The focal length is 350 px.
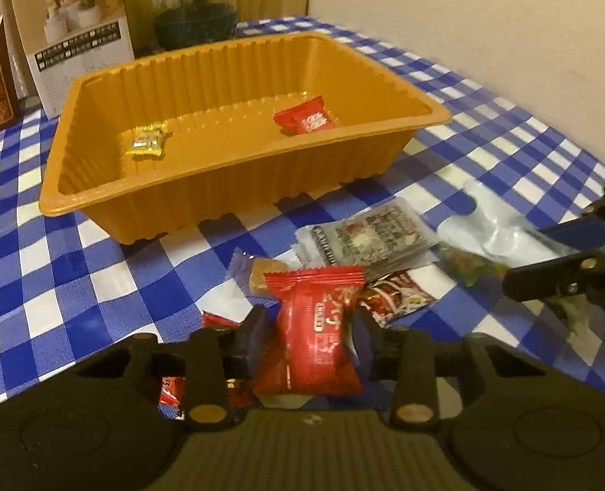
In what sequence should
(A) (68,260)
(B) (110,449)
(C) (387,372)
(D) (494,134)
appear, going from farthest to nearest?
1. (D) (494,134)
2. (A) (68,260)
3. (C) (387,372)
4. (B) (110,449)

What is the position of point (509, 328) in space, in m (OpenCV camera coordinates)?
(0.127, 0.053, 0.187)

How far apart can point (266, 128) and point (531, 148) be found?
11.75 inches

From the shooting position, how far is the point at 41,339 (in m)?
0.17

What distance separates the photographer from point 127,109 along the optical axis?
0.984 feet

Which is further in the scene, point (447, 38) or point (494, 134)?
point (447, 38)

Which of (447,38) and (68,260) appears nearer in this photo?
(68,260)

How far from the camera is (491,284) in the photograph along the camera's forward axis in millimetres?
209

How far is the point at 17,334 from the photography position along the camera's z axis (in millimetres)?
165

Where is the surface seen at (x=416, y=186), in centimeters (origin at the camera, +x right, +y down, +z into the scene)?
(9.2, -4.7, 27.2)

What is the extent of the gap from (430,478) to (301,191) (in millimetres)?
223

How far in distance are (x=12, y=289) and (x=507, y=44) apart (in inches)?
23.87

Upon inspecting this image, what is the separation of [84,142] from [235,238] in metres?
0.14

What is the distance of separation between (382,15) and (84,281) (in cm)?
58.8

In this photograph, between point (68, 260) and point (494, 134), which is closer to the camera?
point (68, 260)

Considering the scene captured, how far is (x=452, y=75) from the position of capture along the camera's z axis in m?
0.44

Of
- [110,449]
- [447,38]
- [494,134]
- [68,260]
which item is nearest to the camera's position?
[110,449]

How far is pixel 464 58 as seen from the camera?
437 millimetres

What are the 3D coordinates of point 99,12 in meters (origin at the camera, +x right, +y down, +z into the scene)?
(-0.238, -0.264, 0.290)

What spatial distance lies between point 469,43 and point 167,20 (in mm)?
436

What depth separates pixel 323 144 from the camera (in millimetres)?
196

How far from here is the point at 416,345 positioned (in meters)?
0.09

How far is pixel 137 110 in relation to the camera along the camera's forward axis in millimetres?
305
